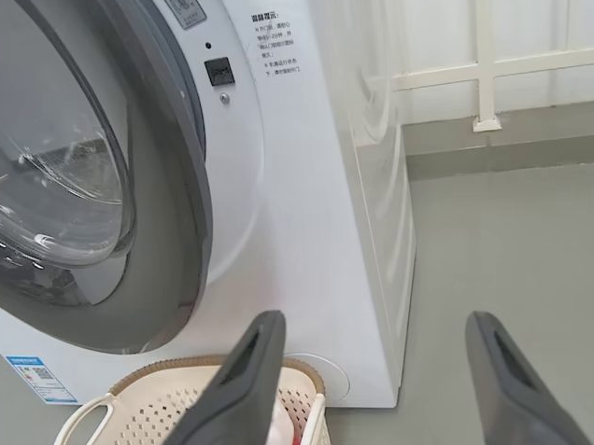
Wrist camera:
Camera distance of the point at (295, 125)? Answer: about 428 mm
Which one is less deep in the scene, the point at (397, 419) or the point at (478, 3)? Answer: the point at (397, 419)
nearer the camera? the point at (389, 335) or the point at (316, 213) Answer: the point at (316, 213)
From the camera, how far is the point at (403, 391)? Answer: about 643 mm
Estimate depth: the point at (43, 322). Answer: about 584 mm
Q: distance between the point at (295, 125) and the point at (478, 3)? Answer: about 974 mm
